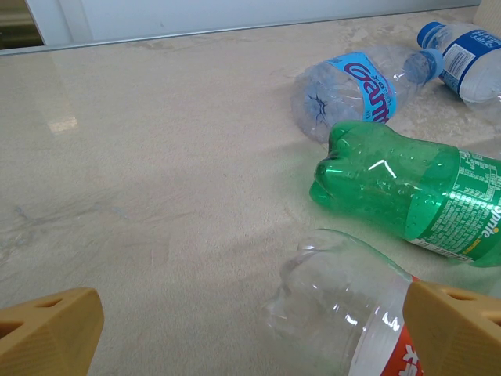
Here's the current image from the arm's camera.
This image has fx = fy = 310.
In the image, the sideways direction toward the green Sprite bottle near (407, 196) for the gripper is right.
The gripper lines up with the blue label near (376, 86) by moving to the right.
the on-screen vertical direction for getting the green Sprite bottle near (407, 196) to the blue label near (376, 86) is up
